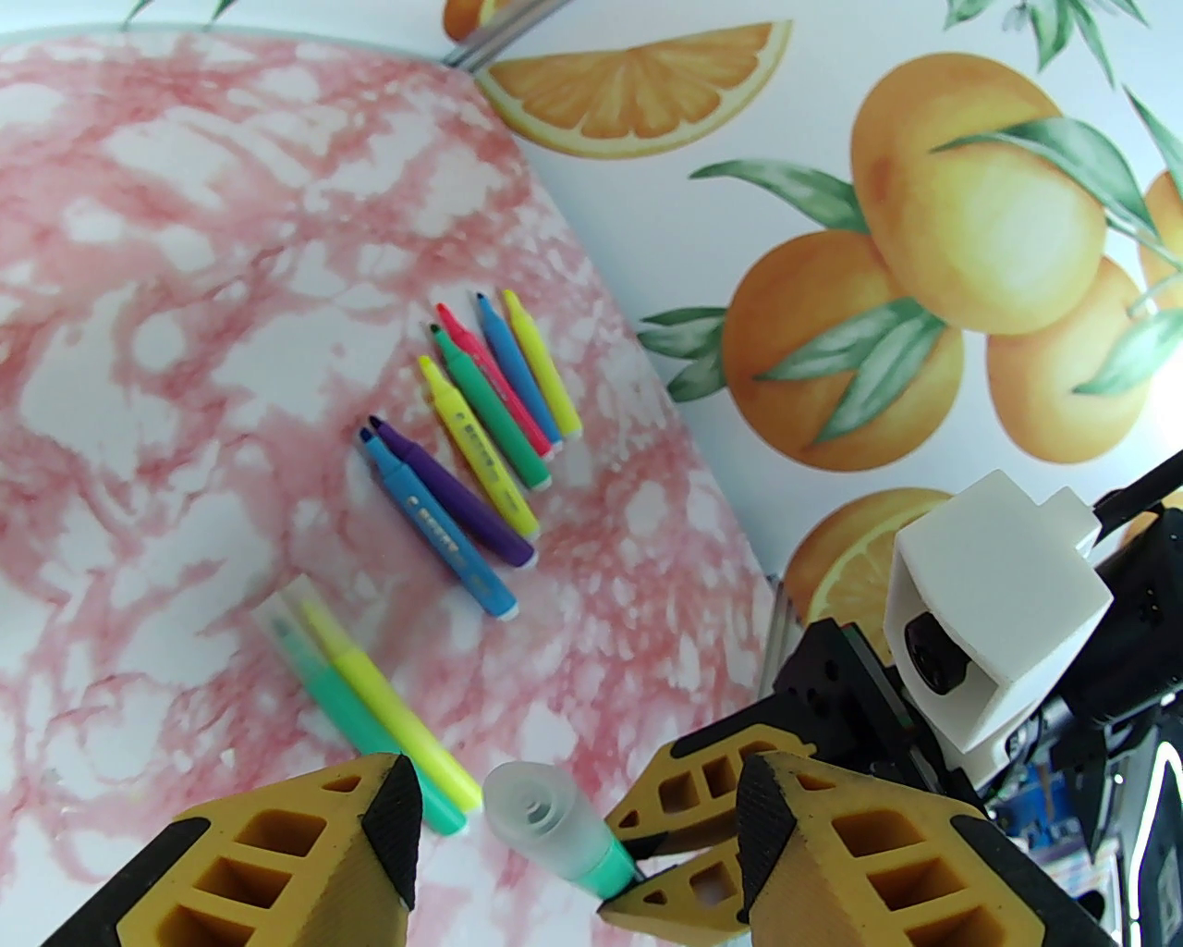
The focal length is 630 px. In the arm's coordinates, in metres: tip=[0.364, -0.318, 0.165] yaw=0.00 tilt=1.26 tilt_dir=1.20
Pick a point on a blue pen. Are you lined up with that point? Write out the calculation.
Blue pen: pixel (420, 508)
Where the gripper would land if lowered straight down: (520, 769)
Offset right in the picture ≈ 0.075 m, after correcting for the viewing angle (in raw pixels, the point is left of the landing spot)
Offset up in the picture ≈ 0.146 m
Picture right, in the arm's axes = (cos(yaw), sin(yaw)) = (cos(0.00), sin(0.00)) = (1.000, 0.000)
Picture up, in the arm's axes = (-sin(yaw), cos(yaw)) = (0.000, 1.000)
Move = offset right × picture right + offset up × picture up = 0.075 × (1.000, 0.000) + 0.146 × (0.000, 1.000) = (0.075, 0.146) m
Goal = tip + move = (0.364, -0.318) + (0.075, 0.146) = (0.439, -0.172) m
Distance to move = √(0.075² + 0.146²) = 0.164 m
Lined up (within 0.02 m)? 0.164 ≥ 0.02, so no
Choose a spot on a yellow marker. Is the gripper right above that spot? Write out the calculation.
Yellow marker: pixel (449, 402)
Where the gripper would land if lowered straight down: (520, 769)
Offset right in the picture ≈ 0.083 m, after correcting for the viewing angle (in raw pixels, the point is left of the landing spot)
Offset up in the picture ≈ 0.218 m
Picture right, in the arm's axes = (cos(yaw), sin(yaw)) = (cos(0.00), sin(0.00)) = (1.000, 0.000)
Picture up, in the arm's axes = (-sin(yaw), cos(yaw)) = (0.000, 1.000)
Move = offset right × picture right + offset up × picture up = 0.083 × (1.000, 0.000) + 0.218 × (0.000, 1.000) = (0.083, 0.218) m
Goal = tip + move = (0.364, -0.318) + (0.083, 0.218) = (0.447, -0.100) m
Distance to move = √(0.083² + 0.218²) = 0.233 m
Lined up (within 0.02 m)? 0.233 ≥ 0.02, so no
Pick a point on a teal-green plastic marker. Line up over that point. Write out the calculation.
Teal-green plastic marker: pixel (506, 436)
Where the gripper would land if lowered straight down: (520, 769)
Offset right in the picture ≈ 0.128 m, after correcting for the viewing angle (in raw pixels, the point is left of the landing spot)
Offset up in the picture ≈ 0.222 m
Picture right, in the arm's axes = (cos(yaw), sin(yaw)) = (cos(0.00), sin(0.00)) = (1.000, 0.000)
Picture up, in the arm's axes = (-sin(yaw), cos(yaw)) = (0.000, 1.000)
Move = offset right × picture right + offset up × picture up = 0.128 × (1.000, 0.000) + 0.222 × (0.000, 1.000) = (0.128, 0.222) m
Goal = tip + move = (0.364, -0.318) + (0.128, 0.222) = (0.492, -0.096) m
Distance to move = √(0.128² + 0.222²) = 0.256 m
Lined up before moving (within 0.02 m)? 0.256 ≥ 0.02, so no
